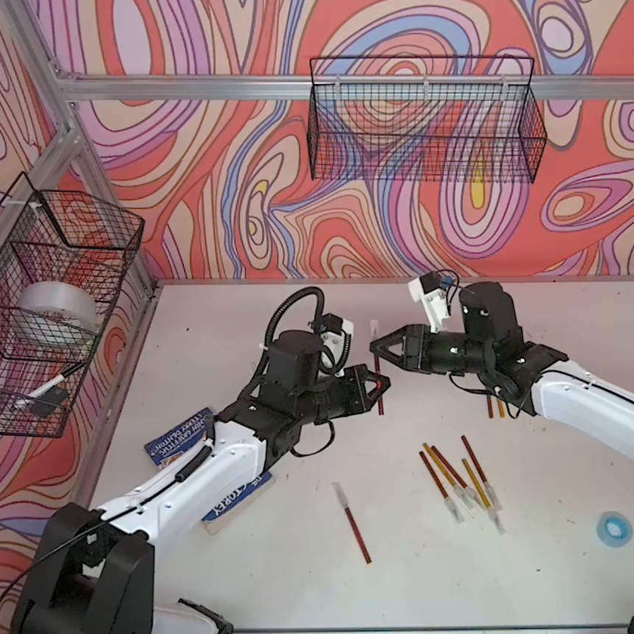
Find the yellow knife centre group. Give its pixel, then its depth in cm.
(426, 446), 96.6 cm
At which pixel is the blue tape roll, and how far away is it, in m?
(611, 525), 0.870 m
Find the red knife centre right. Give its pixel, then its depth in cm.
(492, 494), 90.6 cm
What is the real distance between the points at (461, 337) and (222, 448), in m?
0.346
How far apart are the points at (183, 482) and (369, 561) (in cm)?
43.7
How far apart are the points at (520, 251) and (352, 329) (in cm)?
58.7
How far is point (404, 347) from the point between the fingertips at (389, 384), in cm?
8.4
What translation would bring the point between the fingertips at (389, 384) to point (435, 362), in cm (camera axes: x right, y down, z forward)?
6.3, -3.9, -7.6
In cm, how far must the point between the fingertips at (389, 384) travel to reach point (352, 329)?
10.8
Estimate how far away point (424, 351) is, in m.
0.742
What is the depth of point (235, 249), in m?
1.198
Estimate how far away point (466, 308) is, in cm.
68.7
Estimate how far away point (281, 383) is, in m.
0.651
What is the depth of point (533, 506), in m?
0.898
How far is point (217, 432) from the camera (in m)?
0.588
